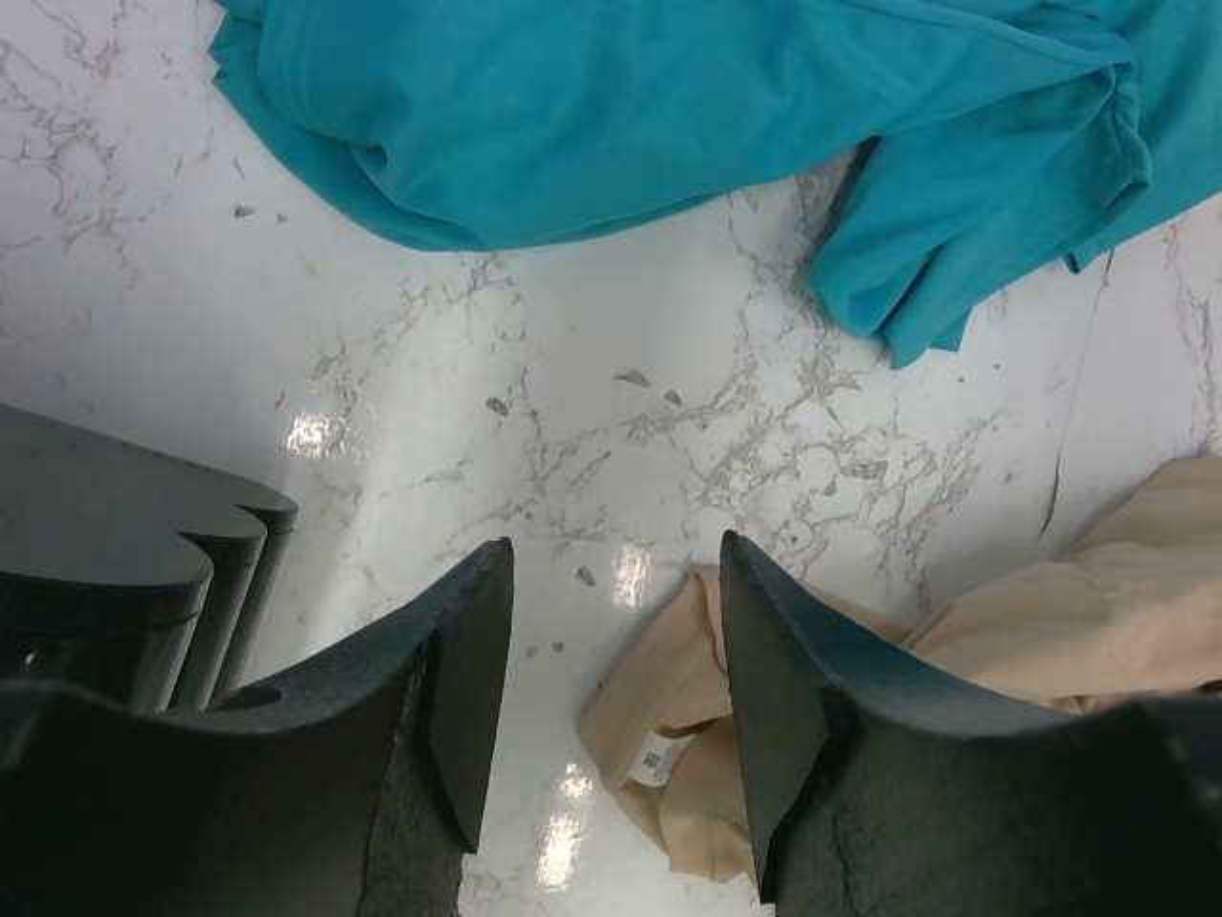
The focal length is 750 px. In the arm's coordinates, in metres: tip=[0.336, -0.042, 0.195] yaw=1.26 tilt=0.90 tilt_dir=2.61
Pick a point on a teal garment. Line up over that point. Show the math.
Teal garment: pixel (1045, 128)
Where the gripper would land: (510, 502)
Error right in the image ~ 0.227 m
Error up in the image ~ 0.161 m
Image right, in the arm's axes = (cos(yaw), sin(yaw)) = (cos(1.26), sin(1.26)) = (0.306, 0.952)
Image up, in the arm's axes = (-sin(yaw), cos(yaw)) = (-0.952, 0.306)
Move = error right * image right + error up * image up = 0.227 * (0.306, 0.952) + 0.161 * (-0.952, 0.306) = (-0.084, 0.265) m
Target = tip + move = (0.336, -0.042) + (-0.084, 0.265) = (0.252, 0.223) m
Length of the move = sqrt((-0.084)**2 + 0.265**2) = 0.278 m
Lined up before the move (within 0.02 m)? 0.278 >= 0.02, so no
